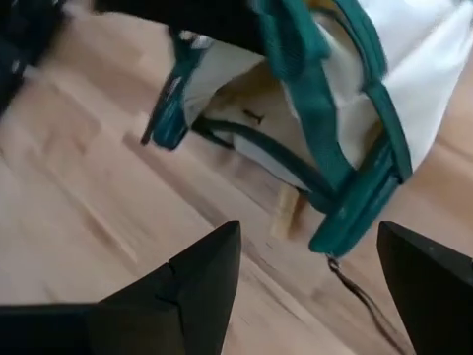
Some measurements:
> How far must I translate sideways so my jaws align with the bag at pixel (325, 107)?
0.008 m right or so.
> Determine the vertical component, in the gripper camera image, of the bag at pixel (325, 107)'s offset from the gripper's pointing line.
Nudge it 0.034 m up.
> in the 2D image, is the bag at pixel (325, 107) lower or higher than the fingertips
In the 2D image, the bag at pixel (325, 107) appears higher than the fingertips.
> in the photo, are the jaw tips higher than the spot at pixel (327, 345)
Yes.
